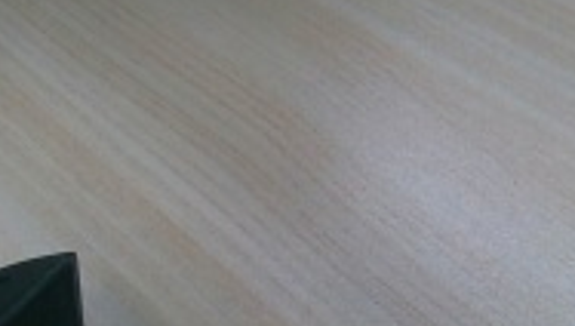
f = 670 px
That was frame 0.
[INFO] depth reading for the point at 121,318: 10.4 cm
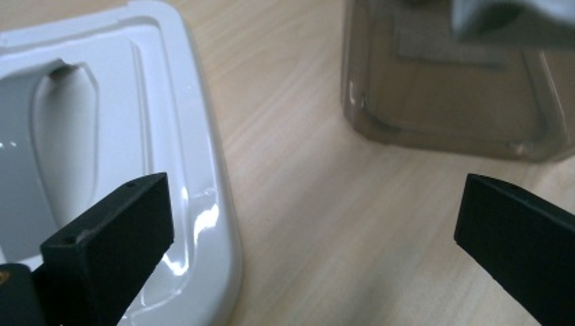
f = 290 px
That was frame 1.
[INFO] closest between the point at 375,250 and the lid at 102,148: the point at 375,250
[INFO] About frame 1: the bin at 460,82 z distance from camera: 18.8 cm
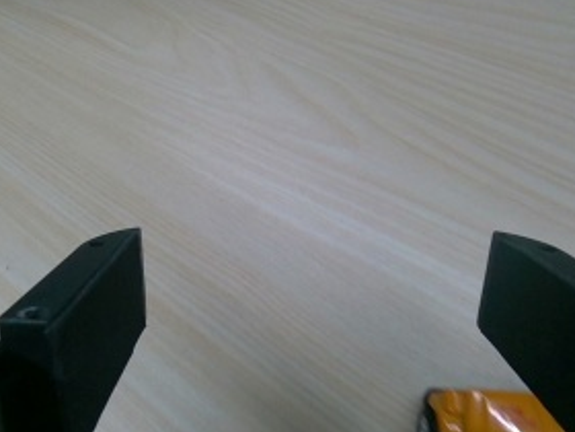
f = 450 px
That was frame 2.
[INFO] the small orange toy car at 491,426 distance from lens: 12.1 cm
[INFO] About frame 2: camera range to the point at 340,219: 17.8 cm
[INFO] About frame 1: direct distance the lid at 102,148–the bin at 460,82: 22.5 cm
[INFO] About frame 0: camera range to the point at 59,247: 11.1 cm
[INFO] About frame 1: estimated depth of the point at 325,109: 18.2 cm
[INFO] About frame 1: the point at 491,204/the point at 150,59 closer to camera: the point at 491,204
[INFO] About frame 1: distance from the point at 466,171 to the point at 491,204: 10.0 cm
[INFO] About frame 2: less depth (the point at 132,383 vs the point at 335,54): the point at 132,383
